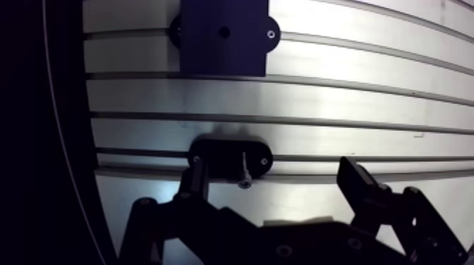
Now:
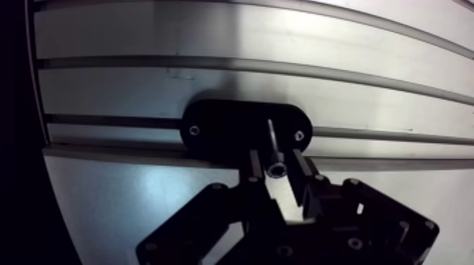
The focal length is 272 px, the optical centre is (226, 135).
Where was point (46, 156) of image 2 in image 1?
[96, 175]
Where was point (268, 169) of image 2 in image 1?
[240, 183]
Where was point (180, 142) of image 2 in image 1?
[187, 165]
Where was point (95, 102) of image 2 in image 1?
[132, 140]
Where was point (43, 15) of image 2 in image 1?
[93, 83]
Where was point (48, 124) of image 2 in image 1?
[97, 154]
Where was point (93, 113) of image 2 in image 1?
[130, 147]
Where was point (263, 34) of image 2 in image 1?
[238, 99]
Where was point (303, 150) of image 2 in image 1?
[267, 170]
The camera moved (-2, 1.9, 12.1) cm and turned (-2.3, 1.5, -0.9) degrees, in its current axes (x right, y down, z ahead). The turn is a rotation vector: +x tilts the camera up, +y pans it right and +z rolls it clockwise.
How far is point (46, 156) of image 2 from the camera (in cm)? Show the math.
In image 1: (96, 175)
Lens distortion: too large to triangulate
Estimated depth ≈ 20.6 cm
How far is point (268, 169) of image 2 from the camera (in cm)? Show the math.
In image 1: (240, 183)
Lens distortion: small
Corrected for the turn = (240, 183) rotated by (2.3, -1.5, 0.9) degrees = (232, 172)
Disparity in x = 232 - 268 = -36 px
Pixels from centre = 232 - 226 = 6 px
Depth = (focal length · move right - pixels from centre · move ahead) / disparity = (272 · (-2) - 6 · 12.1) / (-36) = (-544 - 72.6) / (-36) = -616.6 / (-36) = 17.1 cm
